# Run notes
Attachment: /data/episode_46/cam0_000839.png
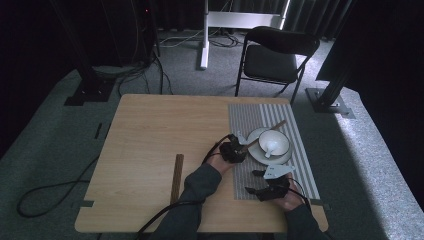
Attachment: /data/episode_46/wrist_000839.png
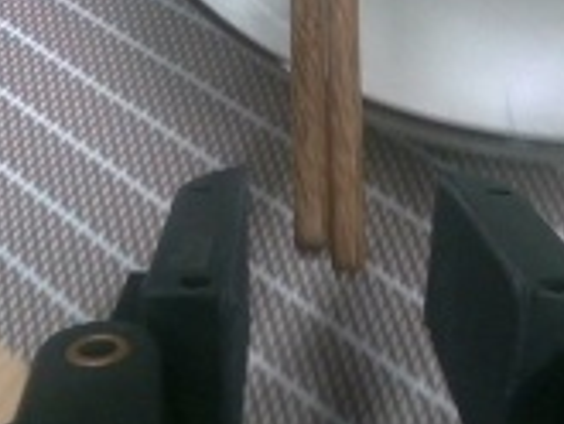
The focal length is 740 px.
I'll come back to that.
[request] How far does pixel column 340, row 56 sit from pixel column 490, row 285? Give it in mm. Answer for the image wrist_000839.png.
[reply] 36 mm
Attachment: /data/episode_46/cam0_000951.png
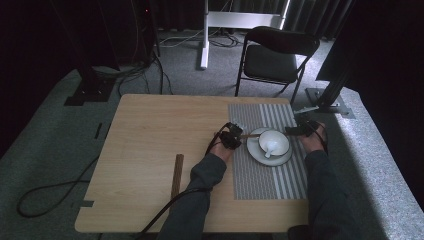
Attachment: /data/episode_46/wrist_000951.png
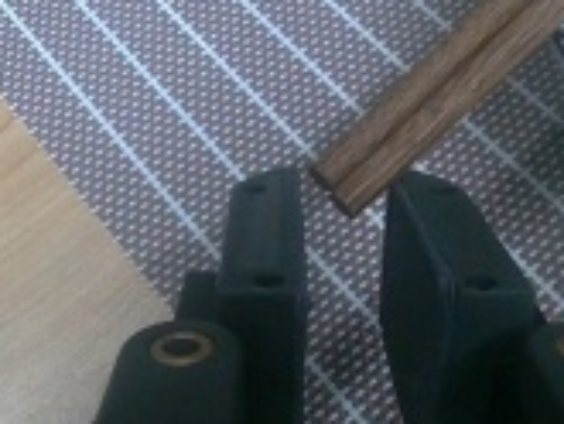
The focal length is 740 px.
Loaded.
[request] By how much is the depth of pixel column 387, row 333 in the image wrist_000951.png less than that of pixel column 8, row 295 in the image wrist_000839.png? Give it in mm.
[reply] 35 mm
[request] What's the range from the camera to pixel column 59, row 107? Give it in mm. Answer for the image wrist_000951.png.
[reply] 146 mm
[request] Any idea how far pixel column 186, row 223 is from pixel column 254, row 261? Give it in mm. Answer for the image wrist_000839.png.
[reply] 46 mm
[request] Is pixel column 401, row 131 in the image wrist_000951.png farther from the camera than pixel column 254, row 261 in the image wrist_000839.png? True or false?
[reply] False
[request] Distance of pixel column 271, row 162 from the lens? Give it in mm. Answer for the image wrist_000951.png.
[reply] 137 mm
